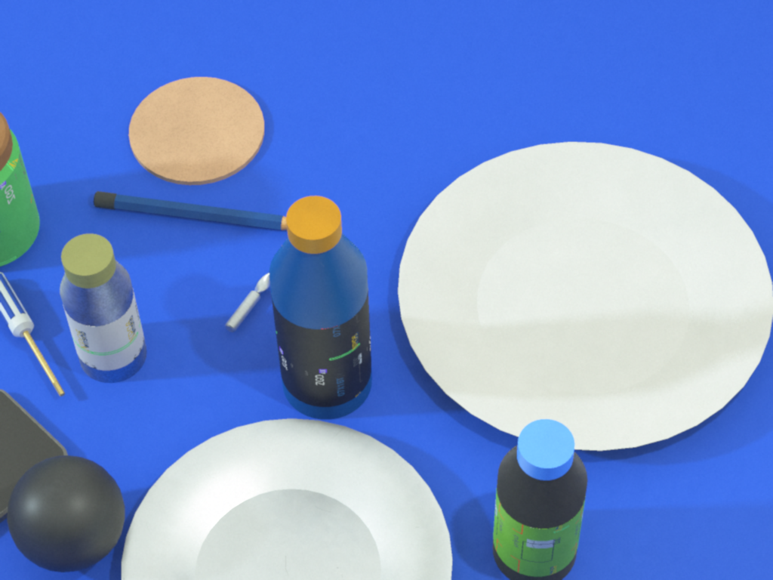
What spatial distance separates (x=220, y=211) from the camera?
1.199m

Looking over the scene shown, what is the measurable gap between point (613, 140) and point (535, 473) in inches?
13.71

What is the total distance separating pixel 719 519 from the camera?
107.6 cm

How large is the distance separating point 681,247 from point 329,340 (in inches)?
10.45

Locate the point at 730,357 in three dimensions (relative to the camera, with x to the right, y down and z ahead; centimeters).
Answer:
(21.1, 4.1, 112.1)

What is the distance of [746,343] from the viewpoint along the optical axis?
112.4 cm

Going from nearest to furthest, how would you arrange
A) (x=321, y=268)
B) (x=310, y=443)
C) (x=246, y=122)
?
1. (x=321, y=268)
2. (x=310, y=443)
3. (x=246, y=122)

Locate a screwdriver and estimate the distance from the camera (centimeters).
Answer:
(21, 324), 114.6 centimeters

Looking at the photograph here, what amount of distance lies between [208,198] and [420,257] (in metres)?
0.155

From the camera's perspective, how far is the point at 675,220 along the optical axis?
118.7cm

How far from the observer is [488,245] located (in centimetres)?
118.4

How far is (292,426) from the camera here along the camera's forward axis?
109.8 centimetres

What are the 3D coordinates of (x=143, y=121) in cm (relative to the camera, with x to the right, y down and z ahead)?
(-16.7, -11.6, 125.1)

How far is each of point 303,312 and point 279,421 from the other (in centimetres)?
10.2

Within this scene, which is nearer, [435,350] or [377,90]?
[435,350]

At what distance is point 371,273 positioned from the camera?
46.48 inches

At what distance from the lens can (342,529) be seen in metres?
1.072

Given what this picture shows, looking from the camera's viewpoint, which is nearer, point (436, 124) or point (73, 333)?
point (73, 333)
